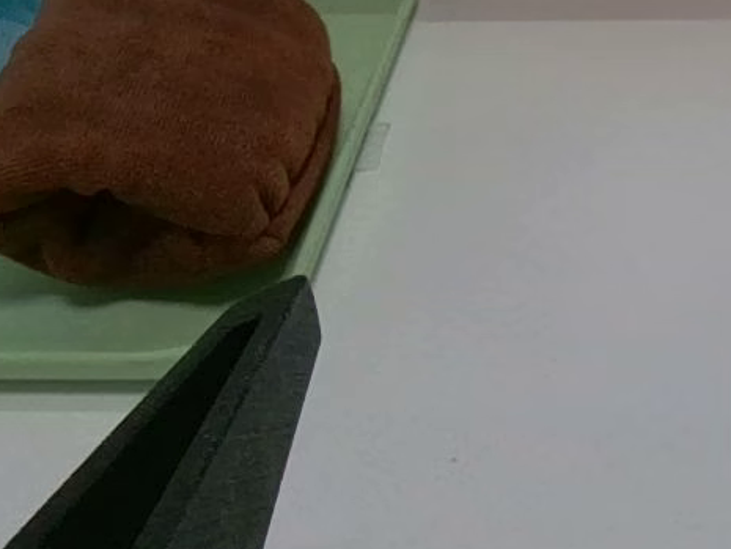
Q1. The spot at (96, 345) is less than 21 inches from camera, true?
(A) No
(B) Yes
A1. (B) Yes

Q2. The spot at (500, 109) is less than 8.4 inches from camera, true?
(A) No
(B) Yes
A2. (A) No

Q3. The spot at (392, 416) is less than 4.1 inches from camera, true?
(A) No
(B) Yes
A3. (A) No

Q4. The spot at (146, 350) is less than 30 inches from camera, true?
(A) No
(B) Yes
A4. (B) Yes

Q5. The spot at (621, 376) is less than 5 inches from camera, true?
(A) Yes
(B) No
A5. (B) No

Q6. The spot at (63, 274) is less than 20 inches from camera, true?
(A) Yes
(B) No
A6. (A) Yes

